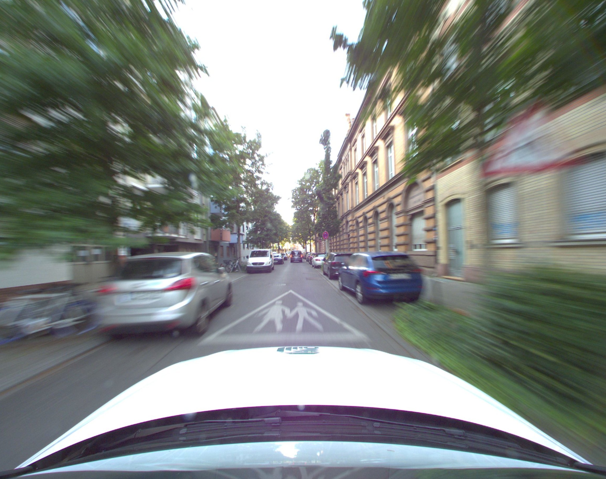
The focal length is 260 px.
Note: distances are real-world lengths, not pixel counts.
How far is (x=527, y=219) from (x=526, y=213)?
0.54 ft

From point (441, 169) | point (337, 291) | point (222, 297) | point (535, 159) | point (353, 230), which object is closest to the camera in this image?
point (535, 159)

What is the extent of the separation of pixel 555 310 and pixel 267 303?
6.13 metres

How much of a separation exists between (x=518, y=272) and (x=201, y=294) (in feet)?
28.4

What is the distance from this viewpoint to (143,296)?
424cm

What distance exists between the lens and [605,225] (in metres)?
5.80

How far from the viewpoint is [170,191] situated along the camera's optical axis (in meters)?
6.34

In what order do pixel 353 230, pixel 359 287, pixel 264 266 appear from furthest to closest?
pixel 353 230, pixel 264 266, pixel 359 287

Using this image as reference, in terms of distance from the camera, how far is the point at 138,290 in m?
4.25

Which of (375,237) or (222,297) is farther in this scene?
(375,237)

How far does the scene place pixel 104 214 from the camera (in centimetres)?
592

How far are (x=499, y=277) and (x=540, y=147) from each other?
6.98 meters

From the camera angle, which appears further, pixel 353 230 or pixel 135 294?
pixel 353 230

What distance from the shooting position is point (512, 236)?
8127mm

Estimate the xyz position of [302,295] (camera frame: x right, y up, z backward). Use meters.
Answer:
(-0.04, -1.92, -8.79)

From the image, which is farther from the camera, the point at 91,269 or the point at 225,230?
the point at 225,230

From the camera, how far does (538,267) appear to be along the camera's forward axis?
7.11 metres

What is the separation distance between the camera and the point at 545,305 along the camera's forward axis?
7.99 feet

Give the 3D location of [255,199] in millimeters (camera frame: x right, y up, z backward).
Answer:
(-4346, 3561, -23053)

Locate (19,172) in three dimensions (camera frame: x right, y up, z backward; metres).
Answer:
(-6.28, 1.45, -5.49)

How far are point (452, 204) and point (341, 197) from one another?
25207 mm

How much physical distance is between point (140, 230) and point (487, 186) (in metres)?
11.9

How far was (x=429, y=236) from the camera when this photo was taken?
12.7 m
